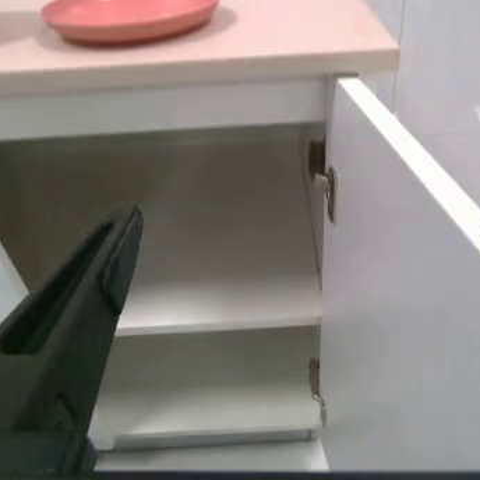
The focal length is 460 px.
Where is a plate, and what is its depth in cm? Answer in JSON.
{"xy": [131, 9], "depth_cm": 47.5}
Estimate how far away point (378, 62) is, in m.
0.35
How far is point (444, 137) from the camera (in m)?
1.09
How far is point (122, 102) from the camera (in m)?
0.38
